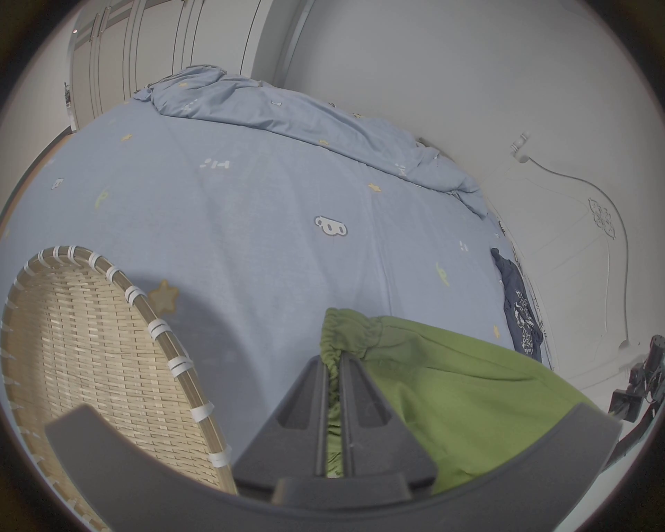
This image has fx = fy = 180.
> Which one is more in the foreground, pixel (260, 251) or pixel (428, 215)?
pixel (260, 251)
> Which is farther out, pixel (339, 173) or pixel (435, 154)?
pixel (435, 154)
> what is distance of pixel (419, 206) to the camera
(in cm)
about 43.0 cm
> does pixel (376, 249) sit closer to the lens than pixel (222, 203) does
no
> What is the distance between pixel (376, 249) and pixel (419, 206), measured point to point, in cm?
about 25.5 cm
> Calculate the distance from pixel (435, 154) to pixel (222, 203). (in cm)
about 77.0 cm
